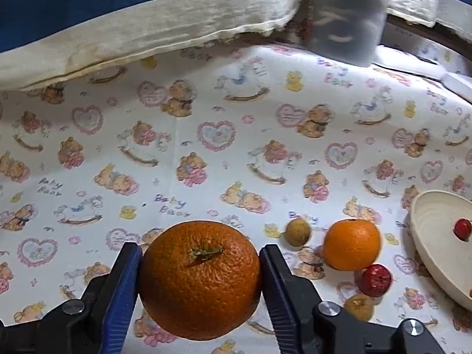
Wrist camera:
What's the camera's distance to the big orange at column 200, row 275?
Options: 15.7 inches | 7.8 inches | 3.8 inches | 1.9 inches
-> 3.8 inches
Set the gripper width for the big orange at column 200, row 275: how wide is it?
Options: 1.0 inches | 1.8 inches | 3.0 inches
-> 1.8 inches
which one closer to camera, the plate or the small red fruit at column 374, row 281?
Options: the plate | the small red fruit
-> the small red fruit
